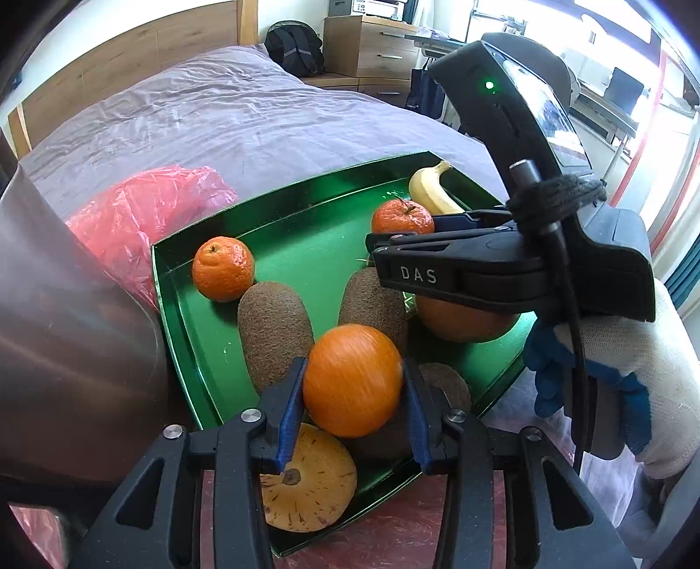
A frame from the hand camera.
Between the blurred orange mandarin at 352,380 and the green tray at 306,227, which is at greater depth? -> The green tray.
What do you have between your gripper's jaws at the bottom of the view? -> A round orange fruit is between my gripper's jaws.
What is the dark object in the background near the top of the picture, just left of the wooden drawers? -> It is a black backpack.
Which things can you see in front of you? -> I can see a bed, a tray with orange fruits, brown kiwis, a banana and a round yellow fruit, a pink plastic bag, a gloved hand with a black handheld gripper, a backpack and wooden drawers.
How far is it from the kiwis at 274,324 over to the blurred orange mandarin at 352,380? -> Roughly 2.6 inches.
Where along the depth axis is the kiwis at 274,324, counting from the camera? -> Roughly 5.4 inches.
